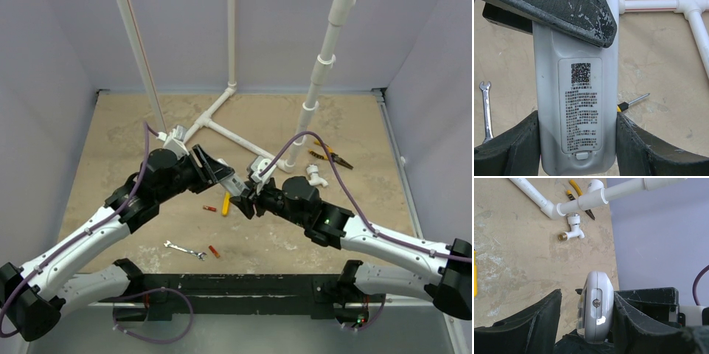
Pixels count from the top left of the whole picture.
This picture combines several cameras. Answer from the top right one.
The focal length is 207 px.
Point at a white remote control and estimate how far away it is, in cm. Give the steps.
Location: (575, 106)
Endpoints: (537, 100), (616, 100)
Apparent span = 616 - 537 = 79 px
Actual span ≈ 4.6 cm
Depth = focal length * actual span / apparent span = 207 * 4.6 / 79 = 12.1 cm
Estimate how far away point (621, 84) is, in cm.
39.2
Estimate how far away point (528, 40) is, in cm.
44.2
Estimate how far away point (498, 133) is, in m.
0.346
